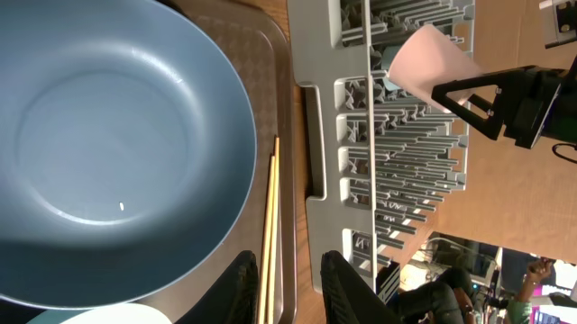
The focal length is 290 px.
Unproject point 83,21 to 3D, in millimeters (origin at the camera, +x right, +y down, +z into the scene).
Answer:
(-130, -89, 182)

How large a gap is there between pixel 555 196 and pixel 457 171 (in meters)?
0.253

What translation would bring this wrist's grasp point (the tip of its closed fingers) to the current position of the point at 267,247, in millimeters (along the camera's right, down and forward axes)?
(-27, 69, 257)

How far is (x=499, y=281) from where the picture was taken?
2.325 m

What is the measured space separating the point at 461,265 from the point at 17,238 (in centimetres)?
344.0

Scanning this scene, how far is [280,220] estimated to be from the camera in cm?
37.1

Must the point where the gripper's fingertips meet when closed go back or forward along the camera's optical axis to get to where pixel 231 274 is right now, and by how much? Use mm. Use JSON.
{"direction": "back", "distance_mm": 20}

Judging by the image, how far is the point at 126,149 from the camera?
0.748 ft

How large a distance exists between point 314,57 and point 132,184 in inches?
9.28

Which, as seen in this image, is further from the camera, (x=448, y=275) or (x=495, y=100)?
(x=448, y=275)

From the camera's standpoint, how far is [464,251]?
2.946 m

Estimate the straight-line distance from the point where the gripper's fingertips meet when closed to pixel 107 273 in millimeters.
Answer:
174

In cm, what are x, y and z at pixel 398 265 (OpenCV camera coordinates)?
(24.6, 23.5, 66.6)

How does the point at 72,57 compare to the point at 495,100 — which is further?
the point at 495,100

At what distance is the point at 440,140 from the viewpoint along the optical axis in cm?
68.0

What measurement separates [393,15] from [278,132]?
13.58 inches

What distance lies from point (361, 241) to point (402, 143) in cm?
19.0

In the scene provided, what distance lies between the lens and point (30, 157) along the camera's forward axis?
0.185 metres

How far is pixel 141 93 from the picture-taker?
0.759 feet

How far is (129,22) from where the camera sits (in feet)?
0.649

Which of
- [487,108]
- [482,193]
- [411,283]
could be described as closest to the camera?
[487,108]

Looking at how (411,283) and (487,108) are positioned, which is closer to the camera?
(487,108)

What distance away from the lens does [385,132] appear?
1.770 ft

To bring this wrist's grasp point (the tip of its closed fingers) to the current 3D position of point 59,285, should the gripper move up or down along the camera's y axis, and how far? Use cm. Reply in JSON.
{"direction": "down", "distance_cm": 4.2}

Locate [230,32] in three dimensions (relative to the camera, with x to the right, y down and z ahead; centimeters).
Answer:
(-6.0, -12.9, 29.0)

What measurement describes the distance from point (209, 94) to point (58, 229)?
148mm

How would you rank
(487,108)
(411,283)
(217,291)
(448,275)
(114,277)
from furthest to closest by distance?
(411,283) → (448,275) → (487,108) → (114,277) → (217,291)
